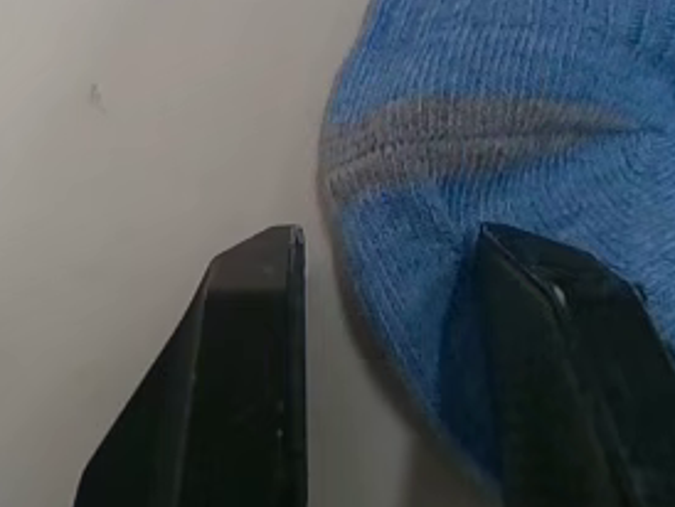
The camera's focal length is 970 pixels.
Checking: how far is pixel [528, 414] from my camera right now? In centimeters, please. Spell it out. Eight centimetres
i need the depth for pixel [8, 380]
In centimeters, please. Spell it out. Ten centimetres
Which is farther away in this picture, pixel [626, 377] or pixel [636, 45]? Pixel [636, 45]
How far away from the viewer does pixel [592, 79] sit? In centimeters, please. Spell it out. Ten centimetres
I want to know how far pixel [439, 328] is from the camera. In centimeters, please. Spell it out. Ten centimetres
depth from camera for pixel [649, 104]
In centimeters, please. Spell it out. Ten centimetres
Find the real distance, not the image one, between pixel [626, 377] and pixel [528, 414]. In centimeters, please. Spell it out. One centimetre
